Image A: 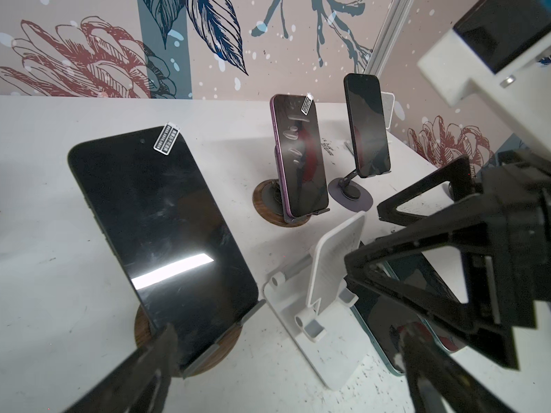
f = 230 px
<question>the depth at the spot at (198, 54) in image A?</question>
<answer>516 mm.</answer>
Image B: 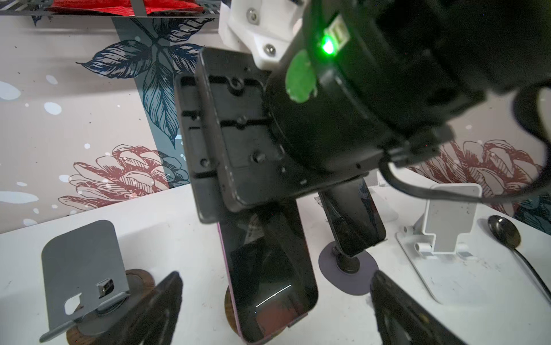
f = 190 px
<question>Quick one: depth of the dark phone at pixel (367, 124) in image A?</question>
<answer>351 mm.</answer>
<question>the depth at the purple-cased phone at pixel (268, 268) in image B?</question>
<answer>153 mm.</answer>
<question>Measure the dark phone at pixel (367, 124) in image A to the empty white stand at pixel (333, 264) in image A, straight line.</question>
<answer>248 mm.</answer>
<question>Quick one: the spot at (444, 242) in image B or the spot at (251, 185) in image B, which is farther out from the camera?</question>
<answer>The spot at (444, 242) in image B.</answer>
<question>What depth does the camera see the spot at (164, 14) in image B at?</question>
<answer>287 mm.</answer>
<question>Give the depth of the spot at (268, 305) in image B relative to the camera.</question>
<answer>147 mm.</answer>
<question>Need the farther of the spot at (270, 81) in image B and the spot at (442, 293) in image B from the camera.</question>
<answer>The spot at (442, 293) in image B.</answer>
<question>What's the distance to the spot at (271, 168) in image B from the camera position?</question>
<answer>78 mm.</answer>
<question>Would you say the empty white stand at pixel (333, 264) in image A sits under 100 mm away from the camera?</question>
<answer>No.</answer>
